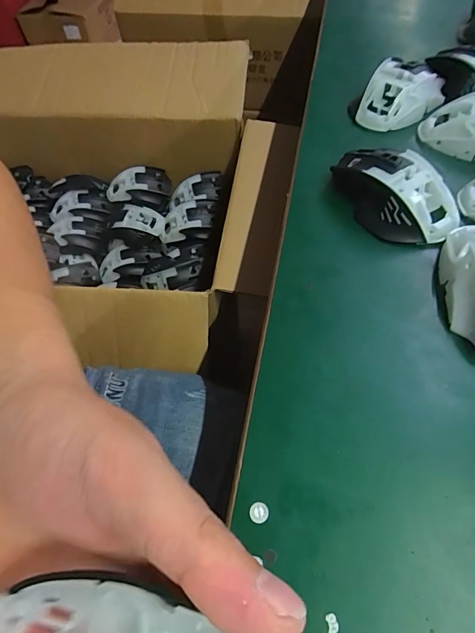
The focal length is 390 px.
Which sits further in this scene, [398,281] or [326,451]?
[398,281]

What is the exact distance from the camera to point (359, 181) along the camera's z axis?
32.1 centimetres

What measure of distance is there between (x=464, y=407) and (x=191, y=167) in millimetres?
640

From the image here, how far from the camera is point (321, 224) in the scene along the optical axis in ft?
1.10

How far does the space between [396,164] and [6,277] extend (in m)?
0.29

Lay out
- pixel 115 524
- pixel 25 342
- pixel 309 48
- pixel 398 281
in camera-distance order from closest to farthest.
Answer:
pixel 115 524, pixel 25 342, pixel 398 281, pixel 309 48

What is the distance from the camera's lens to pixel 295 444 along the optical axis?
0.779 ft

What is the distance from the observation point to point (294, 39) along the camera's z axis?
83.9 cm

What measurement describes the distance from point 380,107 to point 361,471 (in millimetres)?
354

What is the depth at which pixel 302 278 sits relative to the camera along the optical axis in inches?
11.86

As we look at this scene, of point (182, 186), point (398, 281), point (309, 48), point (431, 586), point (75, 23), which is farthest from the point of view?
point (75, 23)

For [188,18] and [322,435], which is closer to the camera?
[322,435]

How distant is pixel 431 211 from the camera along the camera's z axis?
0.31m

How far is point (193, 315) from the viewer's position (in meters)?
0.47

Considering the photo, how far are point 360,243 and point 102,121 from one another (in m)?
0.58

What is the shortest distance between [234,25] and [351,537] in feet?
3.24

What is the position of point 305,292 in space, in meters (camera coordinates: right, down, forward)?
(0.051, -0.018, 0.294)

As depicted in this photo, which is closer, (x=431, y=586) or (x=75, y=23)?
(x=431, y=586)

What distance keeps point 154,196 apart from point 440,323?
0.57 m

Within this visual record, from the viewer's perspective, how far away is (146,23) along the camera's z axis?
0.88 m

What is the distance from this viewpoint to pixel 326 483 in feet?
0.74

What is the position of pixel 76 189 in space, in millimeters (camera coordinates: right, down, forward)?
(-295, -234, 719)

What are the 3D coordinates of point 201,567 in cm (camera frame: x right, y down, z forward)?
(-1.0, 6.8, 10.6)
